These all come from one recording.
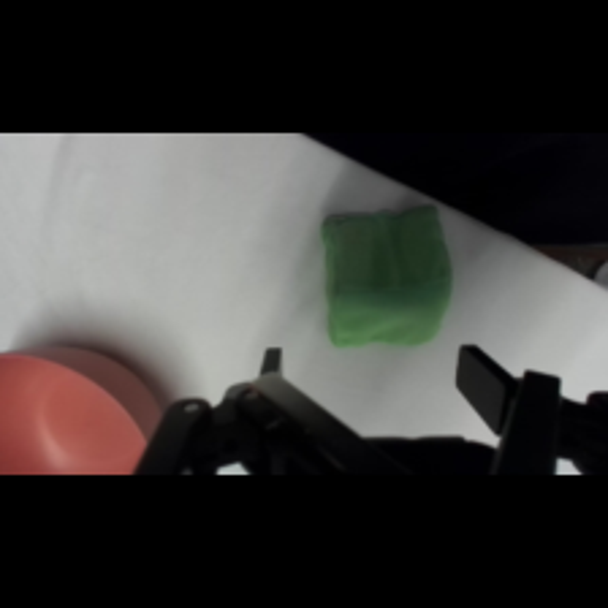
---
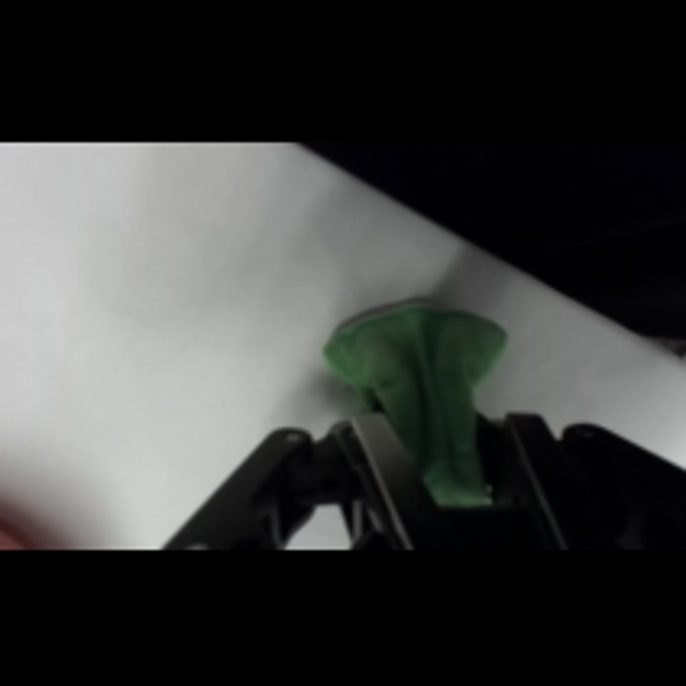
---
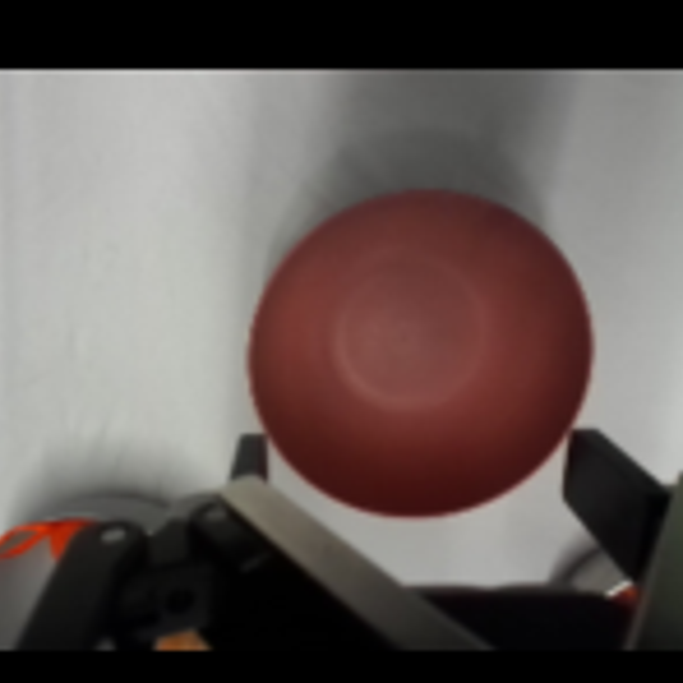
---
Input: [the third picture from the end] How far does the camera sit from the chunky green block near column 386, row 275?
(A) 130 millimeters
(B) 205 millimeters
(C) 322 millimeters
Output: B
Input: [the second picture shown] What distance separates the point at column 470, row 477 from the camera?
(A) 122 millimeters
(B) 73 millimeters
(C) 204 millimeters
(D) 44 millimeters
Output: A
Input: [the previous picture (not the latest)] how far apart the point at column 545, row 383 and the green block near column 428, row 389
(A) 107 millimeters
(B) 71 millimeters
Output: B
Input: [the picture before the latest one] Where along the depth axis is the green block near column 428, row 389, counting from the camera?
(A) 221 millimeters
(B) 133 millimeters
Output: B
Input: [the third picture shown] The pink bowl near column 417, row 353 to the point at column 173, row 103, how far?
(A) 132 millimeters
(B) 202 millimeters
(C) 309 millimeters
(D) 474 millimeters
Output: B
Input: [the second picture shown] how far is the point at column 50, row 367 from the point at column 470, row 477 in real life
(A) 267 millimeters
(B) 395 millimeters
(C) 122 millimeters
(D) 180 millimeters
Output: D
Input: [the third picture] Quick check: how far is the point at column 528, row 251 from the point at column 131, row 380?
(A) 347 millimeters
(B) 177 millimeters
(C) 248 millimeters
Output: C
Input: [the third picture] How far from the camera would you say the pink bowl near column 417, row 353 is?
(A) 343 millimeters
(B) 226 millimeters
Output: A
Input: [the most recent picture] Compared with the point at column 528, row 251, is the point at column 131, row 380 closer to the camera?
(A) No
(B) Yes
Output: A
